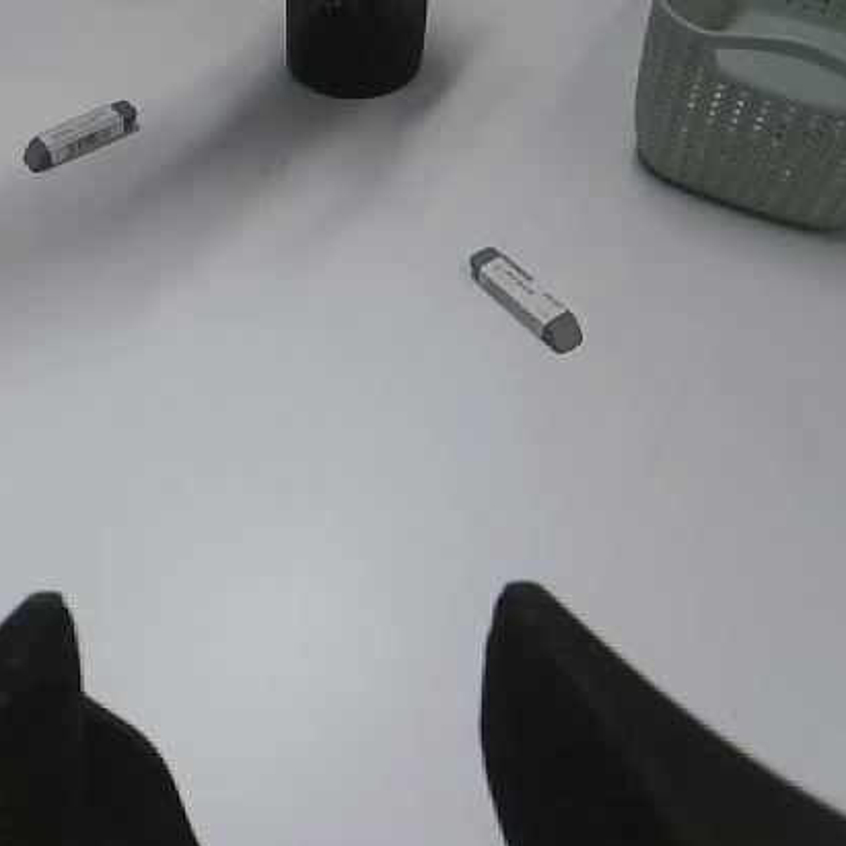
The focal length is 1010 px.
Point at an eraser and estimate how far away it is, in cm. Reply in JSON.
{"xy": [505, 278], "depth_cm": 46.8}
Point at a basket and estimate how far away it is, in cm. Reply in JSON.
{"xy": [789, 112], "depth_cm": 44.4}
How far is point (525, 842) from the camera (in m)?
0.11
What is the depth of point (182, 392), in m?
0.45
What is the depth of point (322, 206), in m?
0.51
